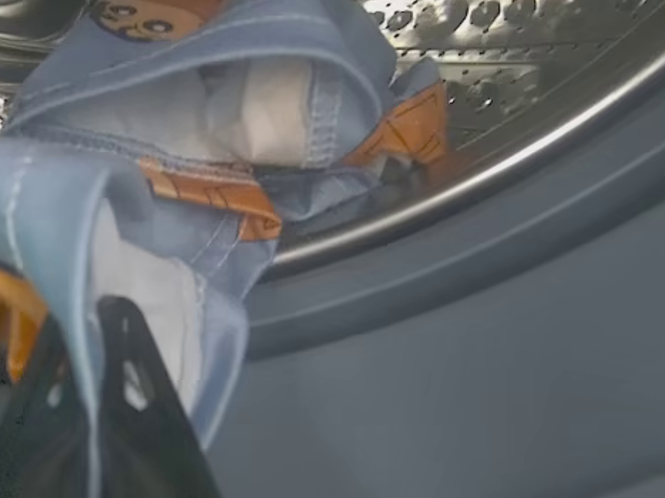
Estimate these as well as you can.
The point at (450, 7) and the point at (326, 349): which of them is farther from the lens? The point at (450, 7).
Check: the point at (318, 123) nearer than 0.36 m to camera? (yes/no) Yes.
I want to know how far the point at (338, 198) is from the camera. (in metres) Approximately 0.188 m.
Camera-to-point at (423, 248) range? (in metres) Approximately 0.186 m.
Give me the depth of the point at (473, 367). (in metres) Approximately 0.161 m.
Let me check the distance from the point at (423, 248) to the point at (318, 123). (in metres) Approximately 0.040 m.
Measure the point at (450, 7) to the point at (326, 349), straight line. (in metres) Approximately 0.248 m.
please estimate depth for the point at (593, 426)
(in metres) Approximately 0.145 m.
